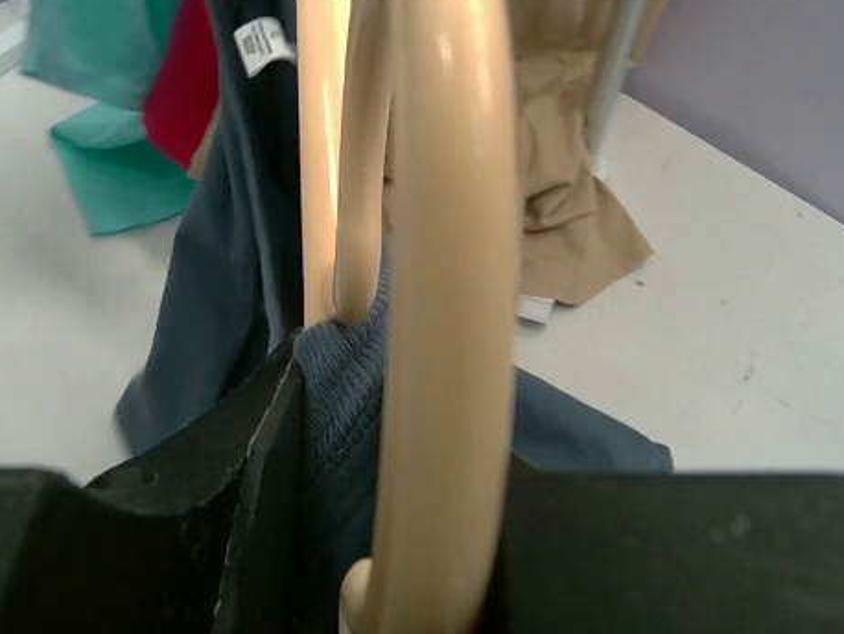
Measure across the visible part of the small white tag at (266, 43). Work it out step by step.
Actual size ≈ 1.6 cm
Endpoints: (239, 53), (284, 37)
Apparent size = √((284 - 239)² + (53 - 37)²) = 48 px
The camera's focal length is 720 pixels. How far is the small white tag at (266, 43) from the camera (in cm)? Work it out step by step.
Depth = focal length · actual size / apparent size = 720 · 1.6 / 48 = 24.0 cm
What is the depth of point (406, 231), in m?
0.055
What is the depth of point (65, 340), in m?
0.543
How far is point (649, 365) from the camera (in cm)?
57.5
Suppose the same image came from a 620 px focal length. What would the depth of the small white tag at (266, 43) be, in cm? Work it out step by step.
Depth = focal length · actual size / apparent size = 620 · 1.6 / 48 = 20.7 cm
